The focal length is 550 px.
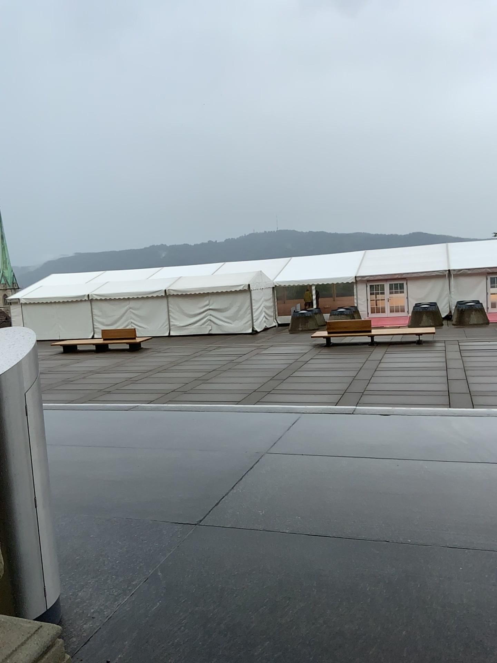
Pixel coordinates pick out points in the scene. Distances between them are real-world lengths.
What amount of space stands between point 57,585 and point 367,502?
1889mm

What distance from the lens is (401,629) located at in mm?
2191

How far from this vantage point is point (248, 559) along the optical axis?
9.22 ft

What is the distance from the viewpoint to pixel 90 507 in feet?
11.8

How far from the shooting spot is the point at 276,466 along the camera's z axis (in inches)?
164

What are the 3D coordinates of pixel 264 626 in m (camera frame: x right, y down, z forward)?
(0.06, 1.22, 2.26)

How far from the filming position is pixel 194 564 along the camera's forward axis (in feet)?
9.15

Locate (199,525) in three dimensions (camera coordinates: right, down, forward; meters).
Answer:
(-0.29, 1.15, 3.24)

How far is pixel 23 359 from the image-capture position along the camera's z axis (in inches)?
87.7

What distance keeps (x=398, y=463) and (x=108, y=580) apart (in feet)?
7.50

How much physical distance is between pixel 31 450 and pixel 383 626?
158 cm

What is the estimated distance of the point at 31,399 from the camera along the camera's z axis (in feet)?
7.42

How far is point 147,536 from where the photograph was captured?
315 cm

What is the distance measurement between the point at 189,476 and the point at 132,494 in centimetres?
45

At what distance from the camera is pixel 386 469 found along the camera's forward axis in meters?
4.01

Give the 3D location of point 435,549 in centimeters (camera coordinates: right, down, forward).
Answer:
(94, 112, 281)
